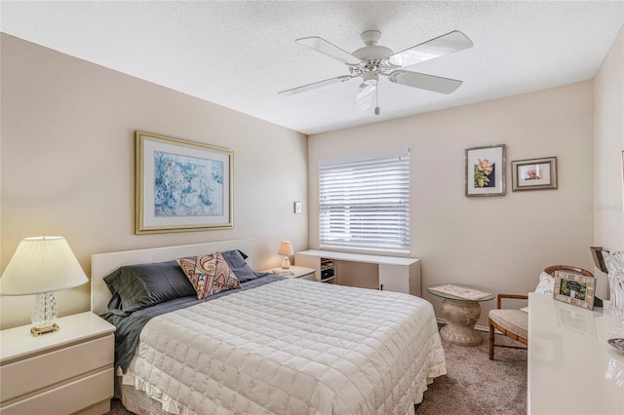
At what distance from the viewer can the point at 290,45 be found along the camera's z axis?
2.26 meters

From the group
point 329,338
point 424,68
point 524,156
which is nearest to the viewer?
point 329,338

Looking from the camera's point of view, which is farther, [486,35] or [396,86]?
[396,86]

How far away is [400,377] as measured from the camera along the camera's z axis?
5.76ft

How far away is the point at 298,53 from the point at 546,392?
240 centimetres

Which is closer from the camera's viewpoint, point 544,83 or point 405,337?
point 405,337

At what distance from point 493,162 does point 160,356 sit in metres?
3.62

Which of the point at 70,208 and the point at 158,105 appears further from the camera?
the point at 158,105

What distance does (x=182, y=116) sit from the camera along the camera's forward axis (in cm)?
322

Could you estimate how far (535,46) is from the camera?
229 cm

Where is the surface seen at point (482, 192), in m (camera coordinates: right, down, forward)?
(1.92, -0.17, 3.49)

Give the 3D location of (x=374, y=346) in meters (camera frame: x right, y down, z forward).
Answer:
(0.35, 0.77, 1.71)

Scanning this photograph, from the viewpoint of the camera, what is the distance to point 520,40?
2.21 metres

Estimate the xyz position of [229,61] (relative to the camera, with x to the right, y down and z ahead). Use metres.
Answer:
(-0.67, -1.19, 2.52)

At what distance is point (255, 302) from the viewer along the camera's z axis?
98.5 inches

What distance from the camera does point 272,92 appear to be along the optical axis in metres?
3.17

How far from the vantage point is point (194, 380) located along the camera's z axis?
5.69 ft

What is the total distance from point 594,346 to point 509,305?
2328mm

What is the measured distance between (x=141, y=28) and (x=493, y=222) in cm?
370

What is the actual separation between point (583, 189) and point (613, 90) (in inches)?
40.8

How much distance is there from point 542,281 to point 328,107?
2795mm

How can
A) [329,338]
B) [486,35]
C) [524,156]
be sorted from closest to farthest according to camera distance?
[329,338]
[486,35]
[524,156]

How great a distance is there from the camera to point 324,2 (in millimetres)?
1811
